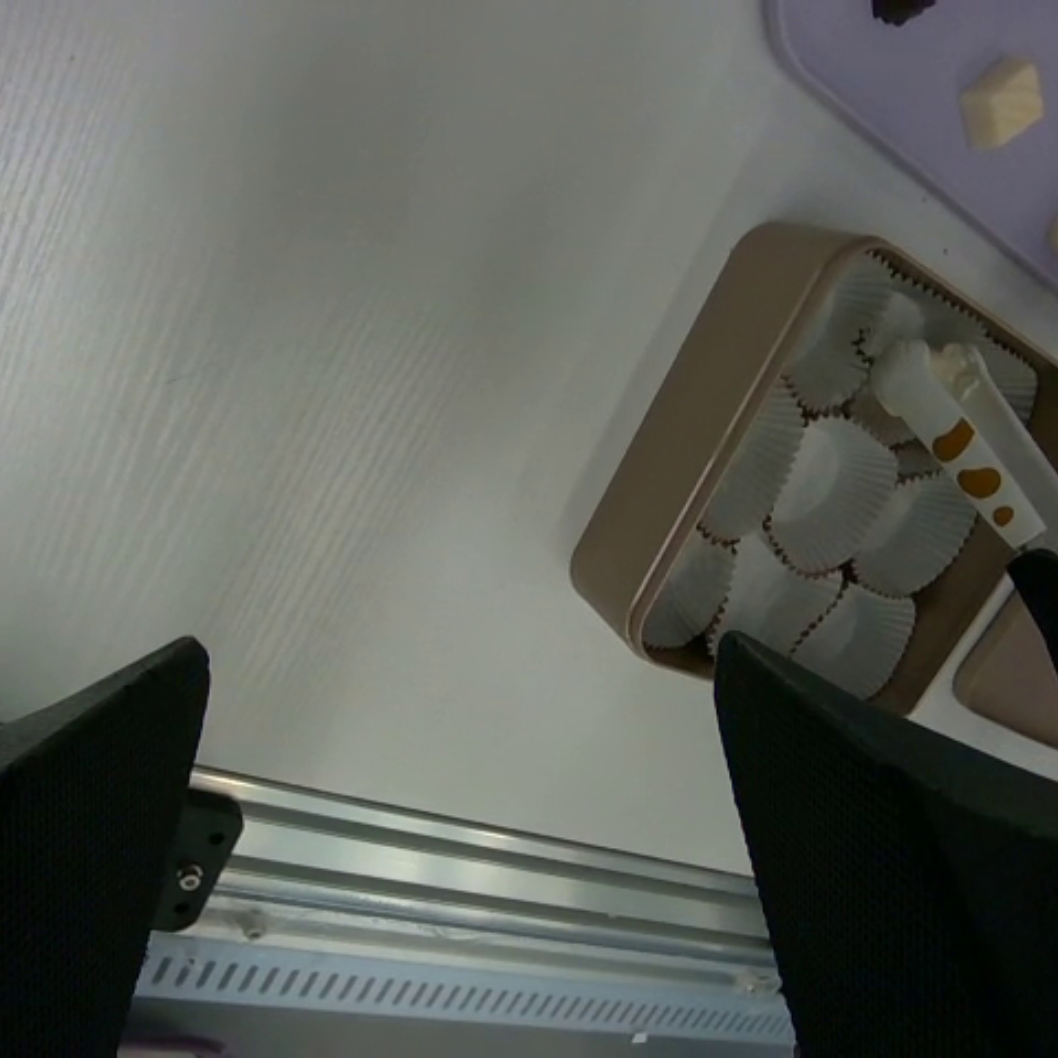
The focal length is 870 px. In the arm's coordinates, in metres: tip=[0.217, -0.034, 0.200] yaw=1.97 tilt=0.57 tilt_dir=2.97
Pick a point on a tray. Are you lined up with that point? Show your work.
Tray: at (893, 78)
Where the gripper would land: (284, 390)
Offset right in the image ≈ 0.251 m
Offset up in the image ≈ 0.109 m
Image right, in the arm's axes = (cos(yaw), sin(yaw)) = (cos(1.97), sin(1.97)) = (-0.389, 0.921)
Image up, in the arm's axes = (-sin(yaw), cos(yaw)) = (-0.921, -0.389)
Move = offset right * image right + offset up * image up = 0.251 * (-0.389, 0.921) + 0.109 * (-0.921, -0.389) = (-0.198, 0.189) m
Target = tip + move = (0.217, -0.034) + (-0.198, 0.189) = (0.019, 0.155) m
Length of the move = sqrt((-0.198)^2 + 0.189^2) = 0.274 m
Lined up (within 0.02 m)? 0.274 >= 0.02, so no
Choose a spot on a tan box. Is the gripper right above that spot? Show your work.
Tan box: at (781, 274)
Where the gripper would land: (284, 390)
Offset right in the image ≈ 0.184 m
Offset up in the image ≈ 0.038 m
Image right, in the arm's axes = (cos(yaw), sin(yaw)) = (cos(1.97), sin(1.97)) = (-0.389, 0.921)
Image up, in the arm's axes = (-sin(yaw), cos(yaw)) = (-0.921, -0.389)
Move = offset right * image right + offset up * image up = 0.184 * (-0.389, 0.921) + 0.038 * (-0.921, -0.389) = (-0.107, 0.155) m
Target = tip + move = (0.217, -0.034) + (-0.107, 0.155) = (0.110, 0.121) m
Length of the move = sqrt((-0.107)^2 + 0.155^2) = 0.188 m
Lined up (within 0.02 m)? 0.188 >= 0.02, so no
